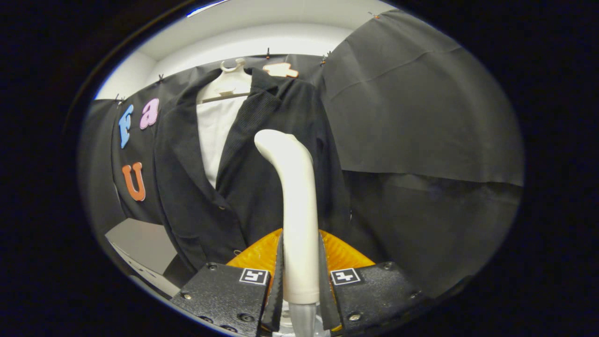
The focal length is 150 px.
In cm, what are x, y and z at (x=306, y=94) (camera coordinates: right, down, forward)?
(0.7, -19.2, 28.9)

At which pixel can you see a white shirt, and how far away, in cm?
(216,127), 24.3 cm

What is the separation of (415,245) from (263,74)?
68.6 centimetres

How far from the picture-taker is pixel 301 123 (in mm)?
280

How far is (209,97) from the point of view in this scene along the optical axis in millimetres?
242

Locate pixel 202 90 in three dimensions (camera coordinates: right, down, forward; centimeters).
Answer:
(-23.4, -21.6, 23.8)

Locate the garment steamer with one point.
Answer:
[294,187]

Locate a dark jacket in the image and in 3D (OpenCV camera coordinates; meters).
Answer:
(276, 187), at (-0.049, 0.033, 0.264)

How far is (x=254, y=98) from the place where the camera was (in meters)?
0.236

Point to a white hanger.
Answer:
(232, 80)

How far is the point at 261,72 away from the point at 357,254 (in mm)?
381

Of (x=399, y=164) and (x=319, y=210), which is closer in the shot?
(x=319, y=210)

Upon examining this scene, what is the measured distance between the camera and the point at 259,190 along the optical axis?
0.846 feet

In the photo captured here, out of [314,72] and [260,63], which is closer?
[260,63]

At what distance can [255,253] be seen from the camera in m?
0.092

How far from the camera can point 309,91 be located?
0.293 metres

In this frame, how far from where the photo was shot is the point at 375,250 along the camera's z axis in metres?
0.548

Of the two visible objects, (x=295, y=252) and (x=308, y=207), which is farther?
(x=308, y=207)

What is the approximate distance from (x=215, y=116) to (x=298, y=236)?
283 mm

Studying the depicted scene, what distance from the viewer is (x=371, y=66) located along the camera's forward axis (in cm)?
39.2

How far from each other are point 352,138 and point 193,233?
60.4 centimetres
